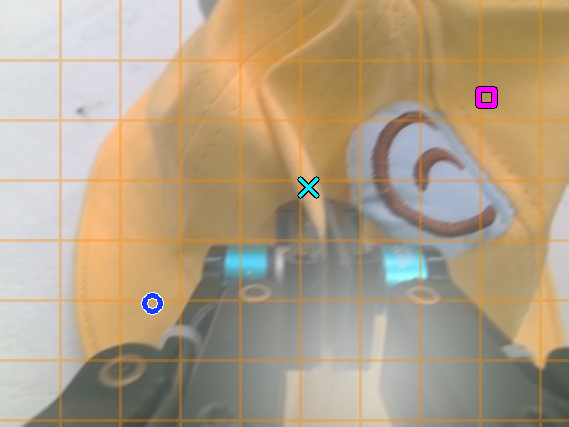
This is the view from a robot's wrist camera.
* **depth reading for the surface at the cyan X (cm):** 9.5
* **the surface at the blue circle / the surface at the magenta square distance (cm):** 13.3
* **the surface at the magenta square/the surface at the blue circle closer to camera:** surface at the magenta square
